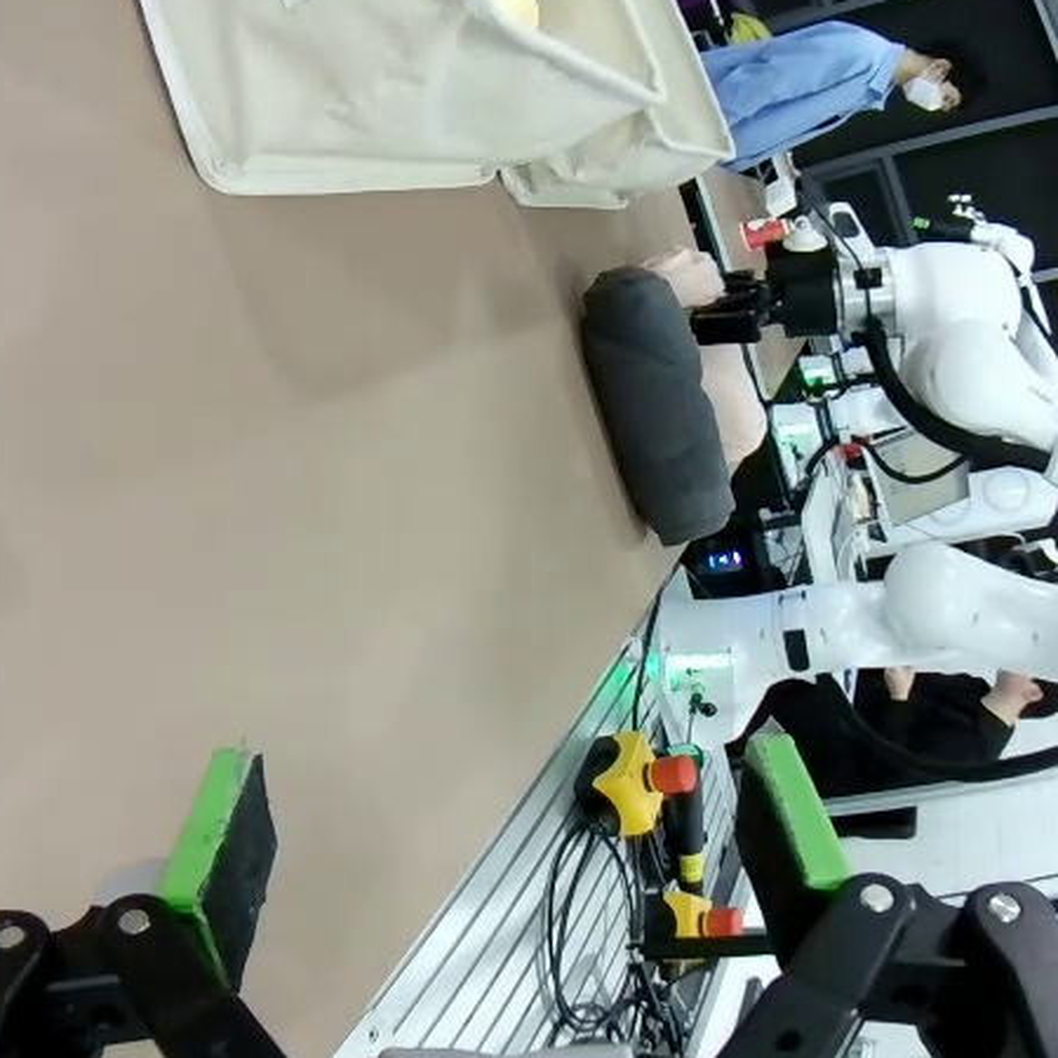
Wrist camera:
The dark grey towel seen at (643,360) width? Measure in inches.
roughly 3.0 inches
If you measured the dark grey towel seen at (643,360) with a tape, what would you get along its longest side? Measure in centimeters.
roughly 20.9 centimeters
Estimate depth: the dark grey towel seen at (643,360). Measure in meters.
roughly 0.602 meters
